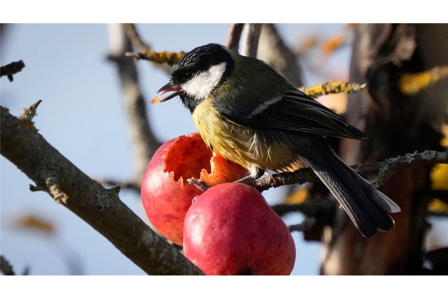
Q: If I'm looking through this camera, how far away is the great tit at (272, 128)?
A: It's about 39.1 cm away.
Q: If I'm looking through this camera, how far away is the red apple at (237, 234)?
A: It's about 31.6 cm away.
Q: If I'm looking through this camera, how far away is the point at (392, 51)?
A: It's about 45.0 cm away.
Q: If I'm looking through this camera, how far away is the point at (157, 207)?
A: It's about 34.5 cm away.
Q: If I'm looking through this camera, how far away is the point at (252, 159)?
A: It's about 38.8 cm away.
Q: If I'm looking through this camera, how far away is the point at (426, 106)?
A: It's about 44.8 cm away.
